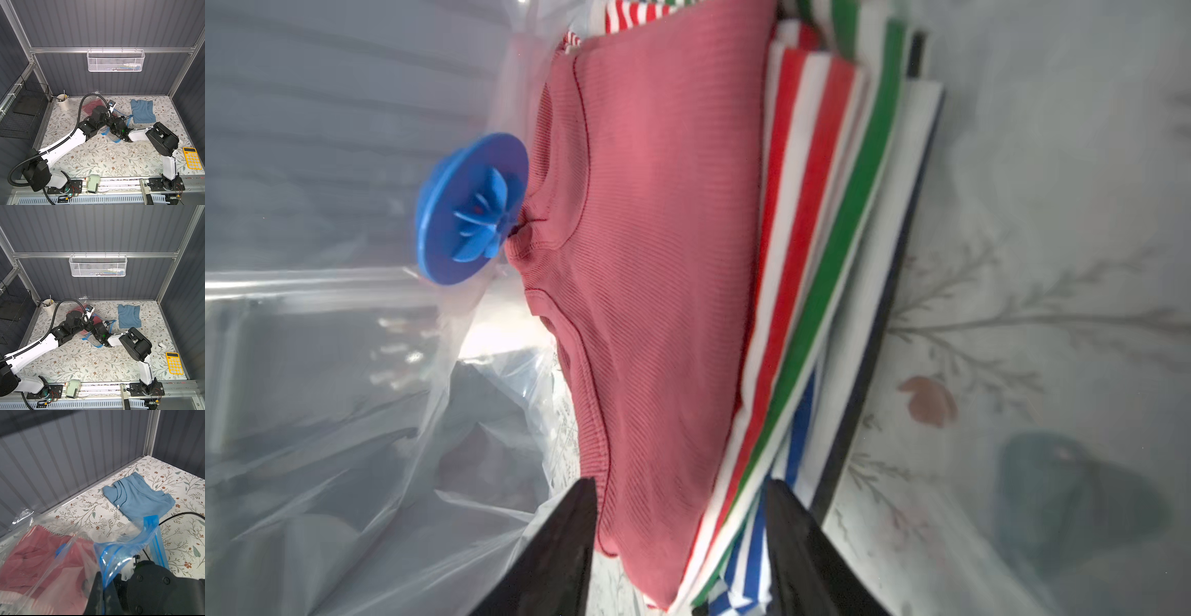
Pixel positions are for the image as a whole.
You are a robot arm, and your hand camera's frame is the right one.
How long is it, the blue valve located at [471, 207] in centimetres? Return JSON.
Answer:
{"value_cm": 4.7}
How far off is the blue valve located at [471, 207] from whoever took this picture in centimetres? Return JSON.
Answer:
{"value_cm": 10.7}
